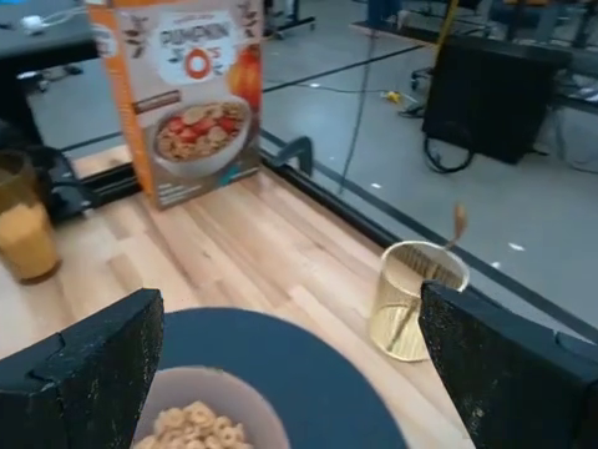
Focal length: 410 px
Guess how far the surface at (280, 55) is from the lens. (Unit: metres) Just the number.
3.922

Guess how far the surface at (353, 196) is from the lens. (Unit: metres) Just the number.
2.132

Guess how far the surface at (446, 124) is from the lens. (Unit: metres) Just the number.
2.481

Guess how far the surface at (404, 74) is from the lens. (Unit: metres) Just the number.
3.516

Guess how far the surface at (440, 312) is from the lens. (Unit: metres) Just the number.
0.103

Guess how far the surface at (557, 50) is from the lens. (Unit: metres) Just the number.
2.226

